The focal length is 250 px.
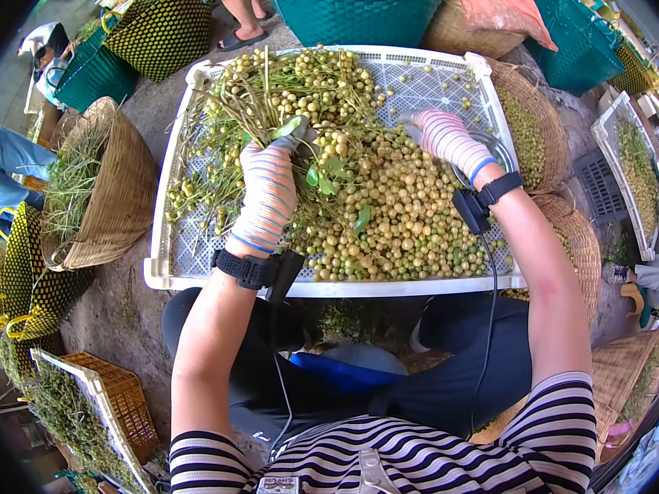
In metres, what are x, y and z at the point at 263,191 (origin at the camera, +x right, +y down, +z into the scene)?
(-0.067, -0.056, 0.250)

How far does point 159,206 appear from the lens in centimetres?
47.5

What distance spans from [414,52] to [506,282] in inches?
23.64

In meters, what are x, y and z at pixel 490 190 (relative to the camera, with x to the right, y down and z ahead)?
(0.203, -0.071, 0.269)

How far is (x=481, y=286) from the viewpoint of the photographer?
409 millimetres

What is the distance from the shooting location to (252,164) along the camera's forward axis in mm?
256

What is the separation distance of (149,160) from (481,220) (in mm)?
990

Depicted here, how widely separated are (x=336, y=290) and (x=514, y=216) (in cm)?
30.0

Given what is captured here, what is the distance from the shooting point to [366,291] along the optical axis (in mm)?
427

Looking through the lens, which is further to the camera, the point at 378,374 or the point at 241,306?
the point at 378,374

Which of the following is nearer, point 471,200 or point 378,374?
point 471,200

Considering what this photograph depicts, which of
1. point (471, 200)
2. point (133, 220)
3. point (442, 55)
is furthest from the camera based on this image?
point (133, 220)

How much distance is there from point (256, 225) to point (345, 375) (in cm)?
41.4

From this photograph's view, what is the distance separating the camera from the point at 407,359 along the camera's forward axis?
722 mm

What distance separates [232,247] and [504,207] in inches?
12.95

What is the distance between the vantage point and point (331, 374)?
1.679ft

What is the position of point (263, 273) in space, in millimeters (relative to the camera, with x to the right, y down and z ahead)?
(-72, 29, 269)

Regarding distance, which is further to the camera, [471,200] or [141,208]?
[141,208]

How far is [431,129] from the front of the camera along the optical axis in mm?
318

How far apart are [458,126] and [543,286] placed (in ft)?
0.84

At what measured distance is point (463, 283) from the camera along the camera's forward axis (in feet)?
1.36

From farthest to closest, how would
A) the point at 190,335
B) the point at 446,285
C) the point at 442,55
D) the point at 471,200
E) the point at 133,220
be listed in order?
the point at 133,220, the point at 442,55, the point at 446,285, the point at 471,200, the point at 190,335

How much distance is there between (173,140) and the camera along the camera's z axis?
50.0 cm
